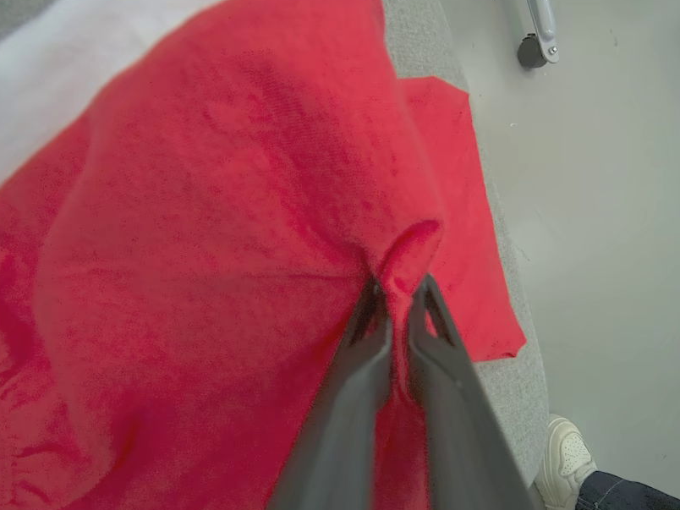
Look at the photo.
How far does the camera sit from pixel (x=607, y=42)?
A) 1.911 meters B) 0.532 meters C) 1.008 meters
C
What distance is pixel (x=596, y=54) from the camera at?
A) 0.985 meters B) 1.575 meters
A
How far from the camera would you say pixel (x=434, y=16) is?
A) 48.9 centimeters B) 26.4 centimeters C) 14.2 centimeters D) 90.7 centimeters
B
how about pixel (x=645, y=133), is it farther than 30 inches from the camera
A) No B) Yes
B
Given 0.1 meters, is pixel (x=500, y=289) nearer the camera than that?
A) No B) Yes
A
